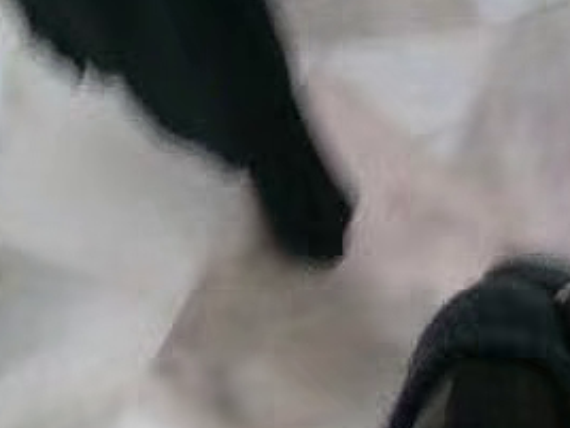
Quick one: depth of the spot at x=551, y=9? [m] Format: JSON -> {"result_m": 0.878}
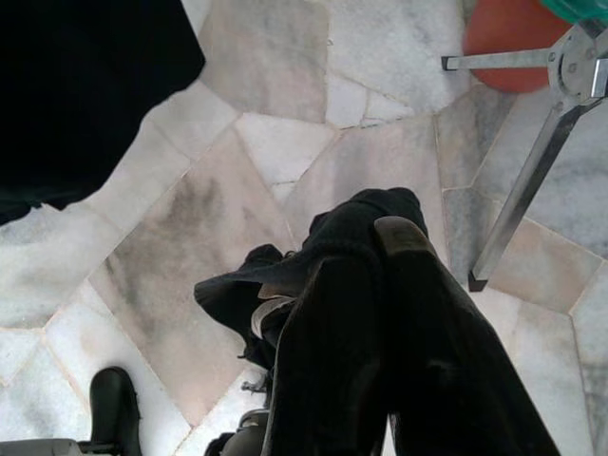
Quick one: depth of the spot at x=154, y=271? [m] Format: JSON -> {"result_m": 0.671}
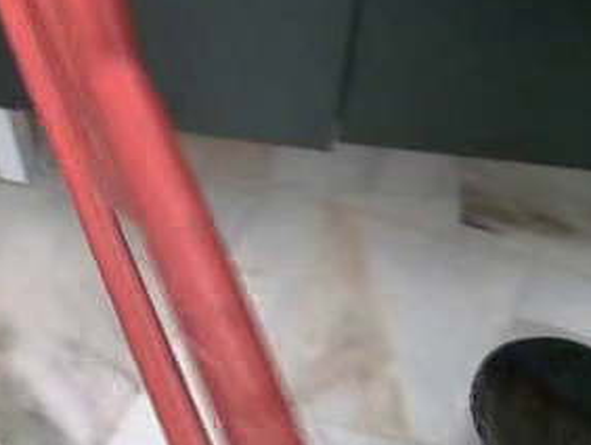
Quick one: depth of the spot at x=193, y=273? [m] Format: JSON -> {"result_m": 0.070}
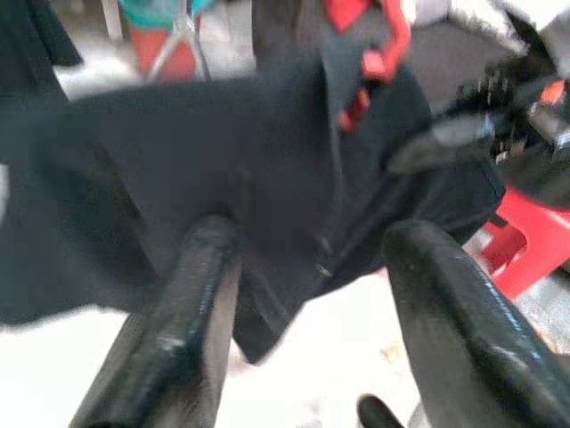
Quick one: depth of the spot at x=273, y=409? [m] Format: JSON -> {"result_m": 0.761}
